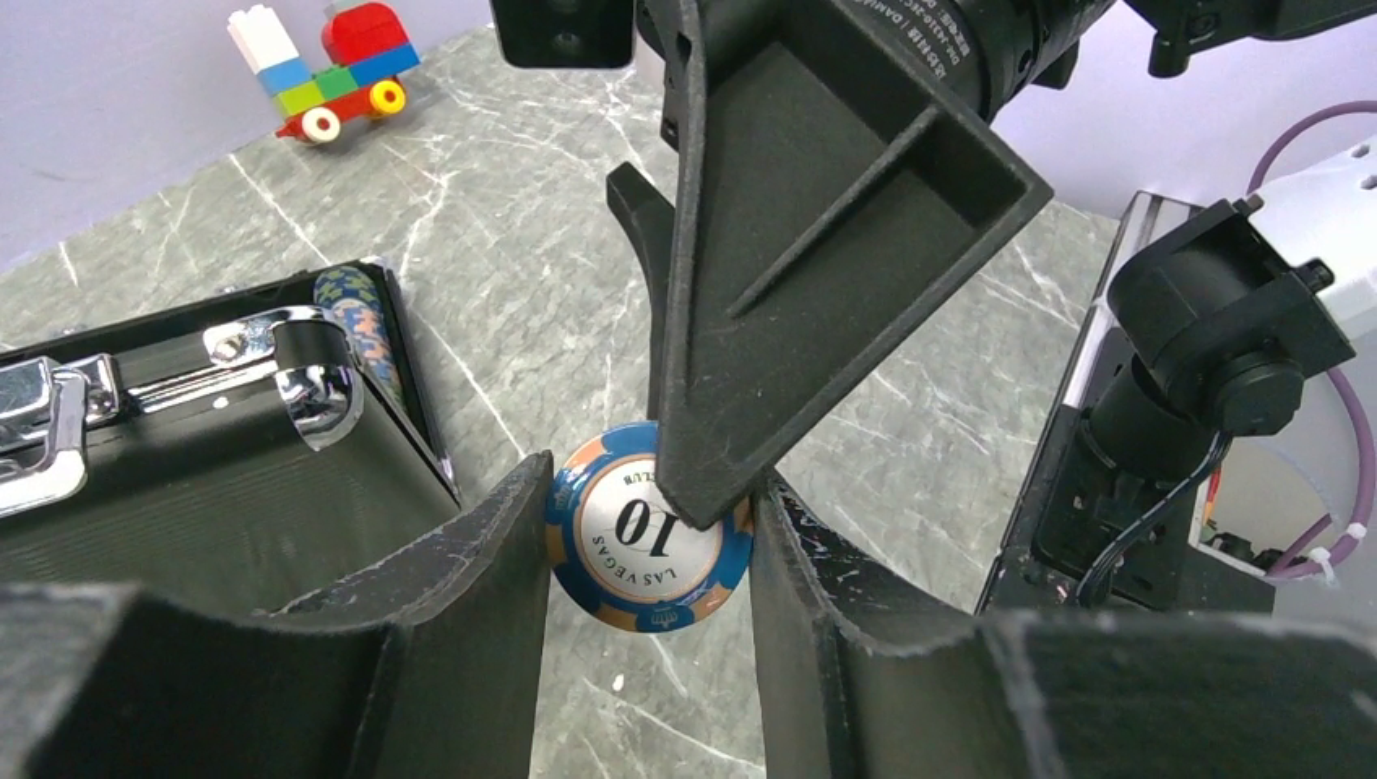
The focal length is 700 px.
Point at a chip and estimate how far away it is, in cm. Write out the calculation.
Location: (647, 572)
Opposite edges: (563, 468), (721, 603)
Size in pixels = √((721 − 563)² + (603 − 468)²) = 208 px
Real size ≈ 3.9 cm
Depth = focal length × real size / size in pixels = 700 × 3.9 / 208 = 13.1 cm
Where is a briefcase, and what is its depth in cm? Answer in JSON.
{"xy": [221, 474], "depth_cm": 16.3}
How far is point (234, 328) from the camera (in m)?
0.16
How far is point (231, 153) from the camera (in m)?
0.63
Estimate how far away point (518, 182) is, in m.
0.60
